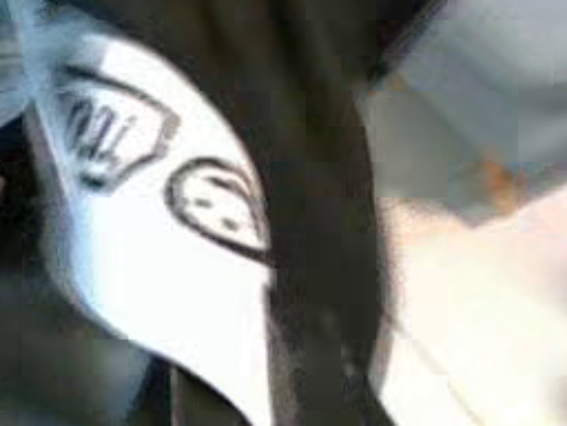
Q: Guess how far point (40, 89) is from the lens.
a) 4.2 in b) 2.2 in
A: a
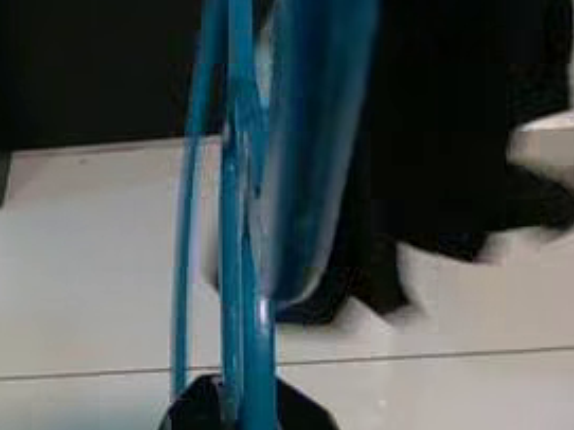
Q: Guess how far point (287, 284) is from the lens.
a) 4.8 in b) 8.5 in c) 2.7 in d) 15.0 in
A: c
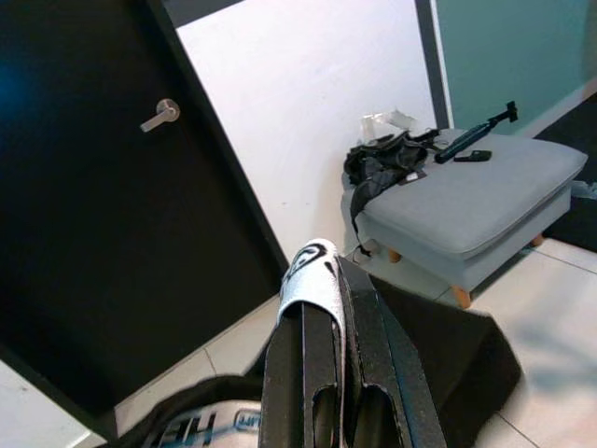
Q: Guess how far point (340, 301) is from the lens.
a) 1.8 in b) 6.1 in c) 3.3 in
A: c
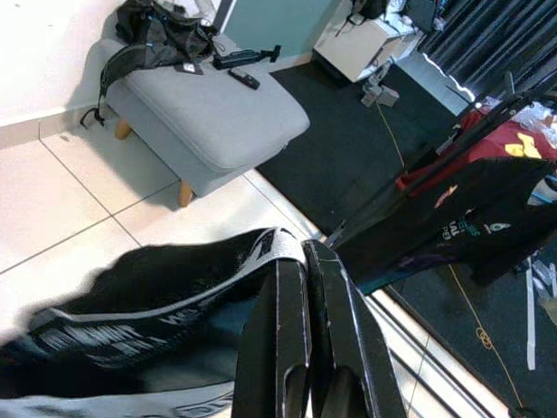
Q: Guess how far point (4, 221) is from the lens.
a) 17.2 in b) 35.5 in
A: b
